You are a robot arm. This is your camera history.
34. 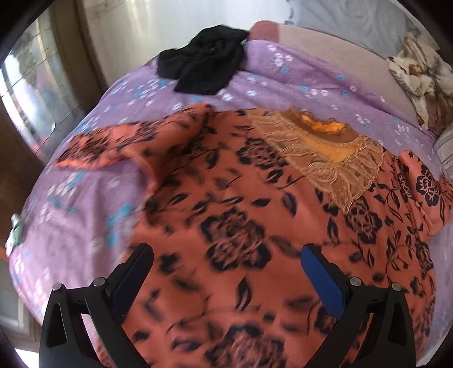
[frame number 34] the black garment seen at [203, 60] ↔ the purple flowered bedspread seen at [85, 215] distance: 47.8 centimeters.
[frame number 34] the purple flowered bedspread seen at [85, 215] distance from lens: 22.5 centimeters.
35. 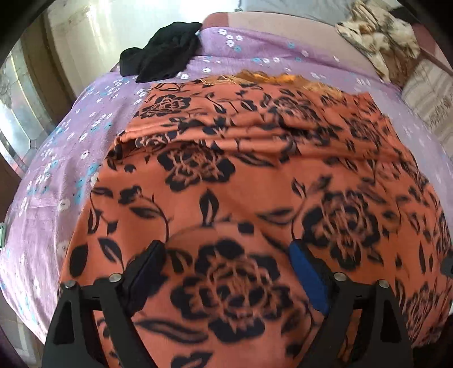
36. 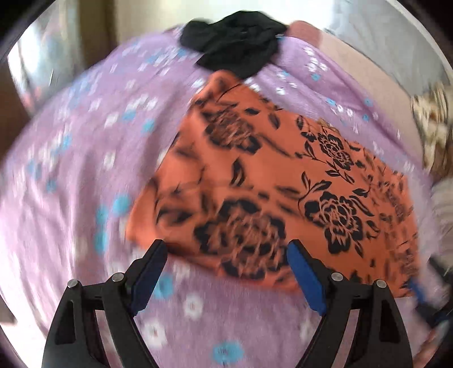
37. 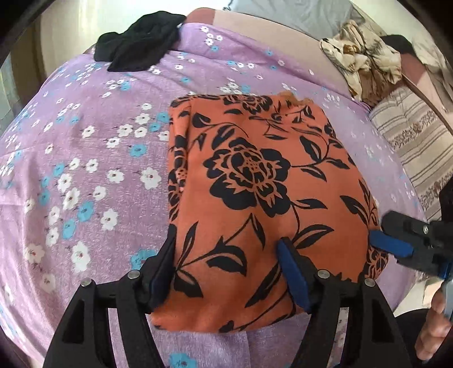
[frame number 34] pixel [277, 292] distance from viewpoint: 16.3 centimeters.
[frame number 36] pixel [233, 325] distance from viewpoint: 11.9 centimeters.
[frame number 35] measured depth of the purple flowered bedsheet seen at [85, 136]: 25.3 centimeters.
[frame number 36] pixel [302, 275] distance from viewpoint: 8.5 centimeters.
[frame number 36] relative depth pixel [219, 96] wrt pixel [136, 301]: 14.9 centimeters.
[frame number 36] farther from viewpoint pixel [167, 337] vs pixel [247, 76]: Pixel [247, 76].
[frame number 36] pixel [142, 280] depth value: 7.1 centimeters.
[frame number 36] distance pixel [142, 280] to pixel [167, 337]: 8.3 centimeters.
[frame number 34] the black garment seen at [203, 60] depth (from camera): 38.0 centimeters.
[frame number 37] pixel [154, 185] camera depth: 16.0 centimeters.
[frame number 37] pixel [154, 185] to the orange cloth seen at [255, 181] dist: 9.9 centimeters.
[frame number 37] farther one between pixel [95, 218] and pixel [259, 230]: Pixel [95, 218].
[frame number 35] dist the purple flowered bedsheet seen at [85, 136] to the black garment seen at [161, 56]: 30.0 centimeters.
